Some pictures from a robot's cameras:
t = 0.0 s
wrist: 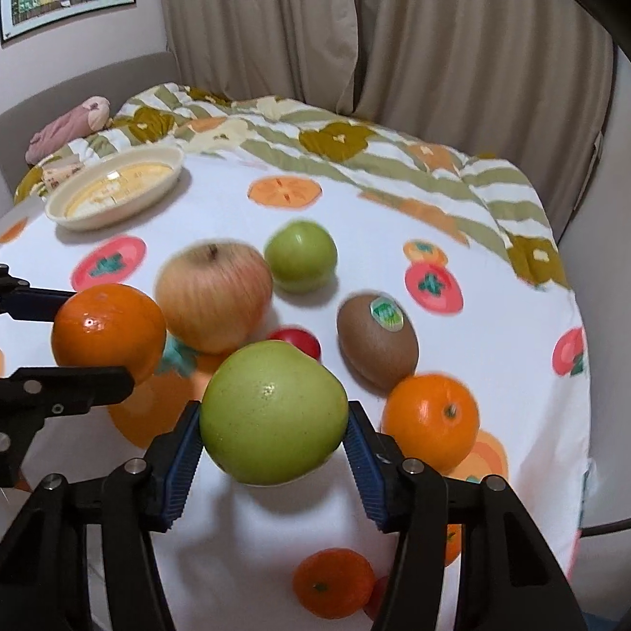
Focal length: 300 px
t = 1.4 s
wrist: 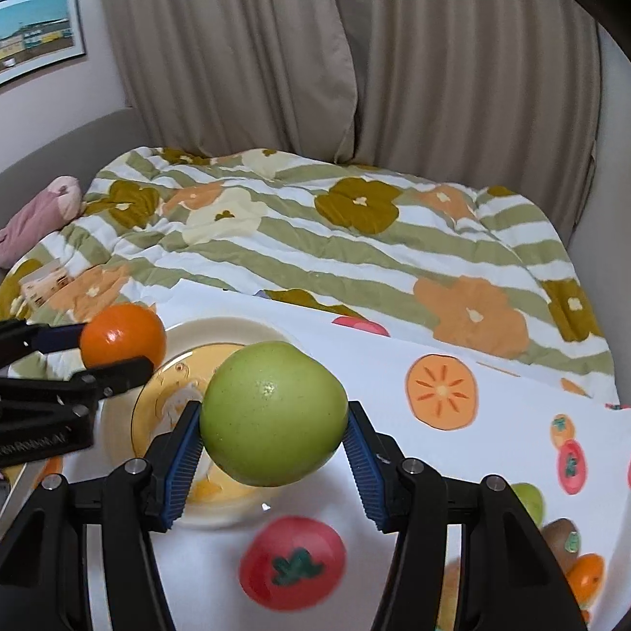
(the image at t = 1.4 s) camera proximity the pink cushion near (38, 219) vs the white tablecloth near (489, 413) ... white tablecloth
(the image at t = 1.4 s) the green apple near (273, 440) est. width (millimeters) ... 50
